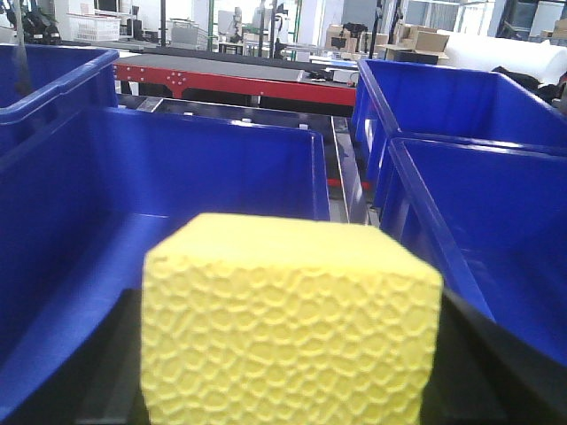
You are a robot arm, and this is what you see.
Q: The blue bin at column 205, row 169 — depth?
A: 674 millimetres
Q: I want to know how far the yellow foam block at column 291, row 320 is from the blue bin at column 205, row 169.
A: 608 millimetres
Q: Looking at this photo, what's the depth of the yellow foam block at column 291, row 320?
A: 82 millimetres
